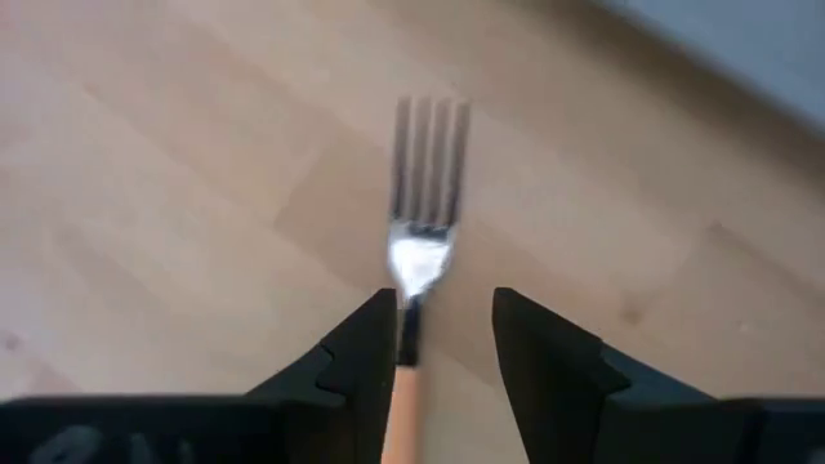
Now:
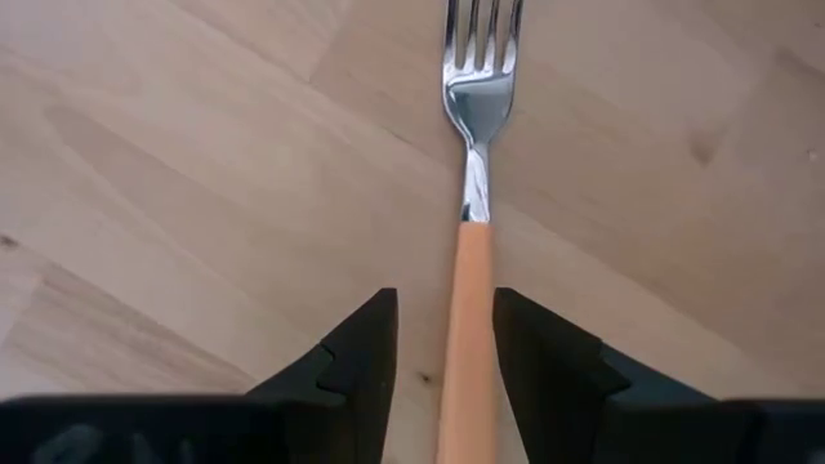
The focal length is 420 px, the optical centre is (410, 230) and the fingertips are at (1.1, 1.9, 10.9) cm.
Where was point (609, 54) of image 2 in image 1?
[548, 220]
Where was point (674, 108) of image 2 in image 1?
[608, 270]
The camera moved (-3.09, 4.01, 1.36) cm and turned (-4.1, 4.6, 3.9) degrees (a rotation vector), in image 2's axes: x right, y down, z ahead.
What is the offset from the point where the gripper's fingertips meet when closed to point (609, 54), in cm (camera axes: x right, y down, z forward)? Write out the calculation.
In image 1: (548, 220)
Lens distortion: small
With the camera's turn undone = (548, 220) rotated by (4.1, -4.6, -3.9) degrees = (510, 182)
Parallax in y = 182 − 54 = 128 px
Pixels from centre = 182 − 230 = -48 px
Depth = (focal length × move down − pixels from centre × move ahead) ÷ parallax = (420 × 4.01 − (-48) × 1.36) ÷ 128 = (1684.2 − (-65.28)) ÷ 128 = 1749.48 ÷ 128 = 13.7 cm
Right of the camera = (x − centre x) × depth ÷ focal length = (609 − 410) × 13.7 ÷ 420 = 6.5 cm
Down from the camera = (y − centre y) × depth ÷ focal length = (54 − 230) × 13.7 ÷ 420 = -5.7 cm
Offset = (right, down, depth) − fingertips = (6.5, -5.7, 13.7) − (1.1, 1.9, 10.9) = (5.4, -7.6, 2.8) cm
If I closed now, would that point be between the fingertips? no
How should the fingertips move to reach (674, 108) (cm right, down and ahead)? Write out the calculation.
In image 1: (608, 270)
Lens distortion: small
With the camera's turn undone = (608, 270) rotated by (4.1, -4.6, -3.9) degrees = (569, 227)
Parallax in y = 227 − 108 = 119 px
Pixels from centre = 227 − 230 = -3 px
Depth = (focal length × move down − pixels from centre × move ahead) ÷ parallax = (420 × 4.01 − (-3) × 1.36) ÷ 119 = (1684.2 − (-4.08)) ÷ 119 = 1688.28 ÷ 119 = 14.2 cm
Right of the camera = (x − centre x) × depth ÷ focal length = (674 − 410) × 14.2 ÷ 420 = 8.9 cm
Down from the camera = (y − centre y) × depth ÷ focal length = (108 − 230) × 14.2 ÷ 420 = -4.1 cm
Offset = (right, down, depth) − fingertips = (8.9, -4.1, 14.2) − (1.1, 1.9, 10.9) = (7.8, -6.0, 3.3) cm
If I closed now, would that point be between the fingertips? no
